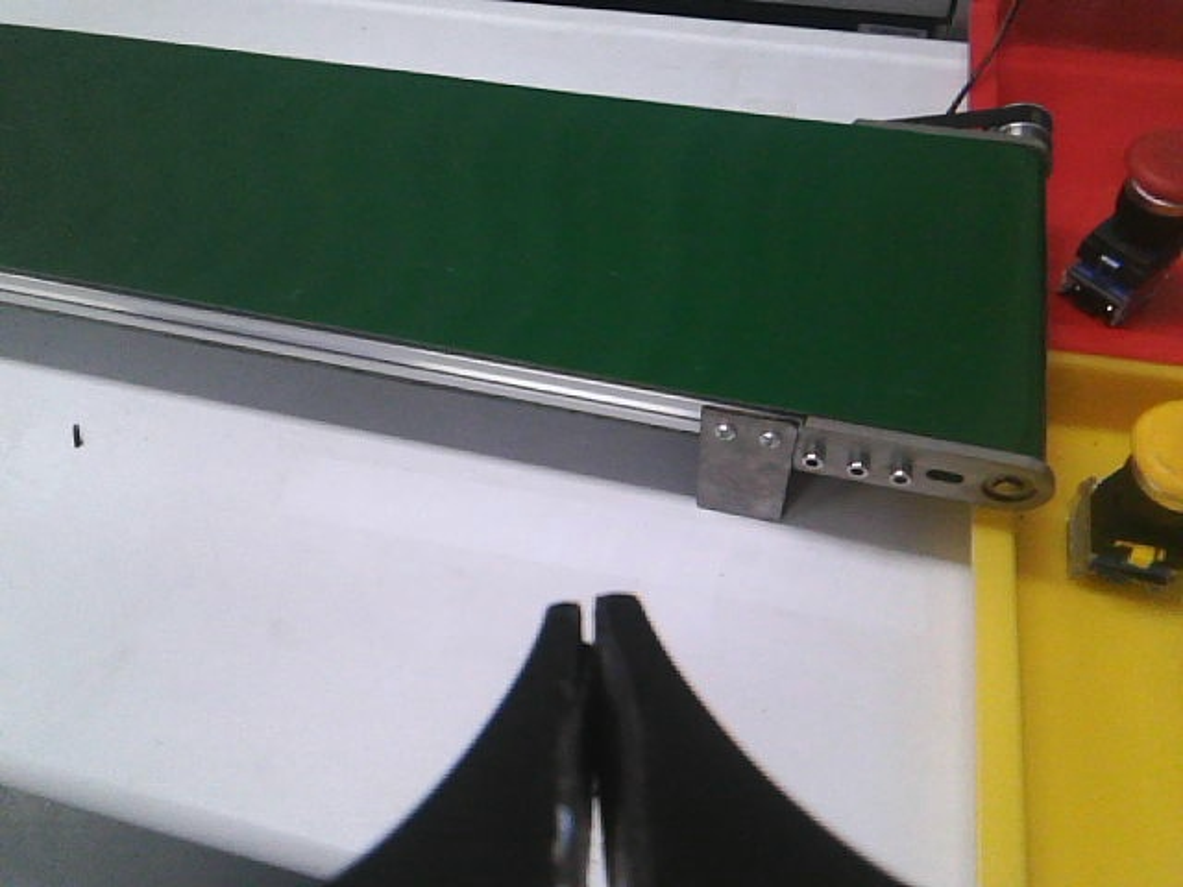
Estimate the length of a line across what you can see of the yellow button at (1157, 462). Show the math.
Real size ~ 3.1 cm
Endpoints: (1157, 405), (1157, 503)
Apparent size = 503 - 405 = 98 px
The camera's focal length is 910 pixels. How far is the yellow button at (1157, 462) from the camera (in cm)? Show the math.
Depth = focal length * real size / apparent size = 910 * 3.1 / 98 = 28.8 cm
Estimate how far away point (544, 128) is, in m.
0.389
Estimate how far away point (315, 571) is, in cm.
36.3
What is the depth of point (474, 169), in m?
0.379
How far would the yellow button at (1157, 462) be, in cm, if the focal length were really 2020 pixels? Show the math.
Depth = focal length * real size / apparent size = 2020 * 3.1 / 98 = 63.9 cm
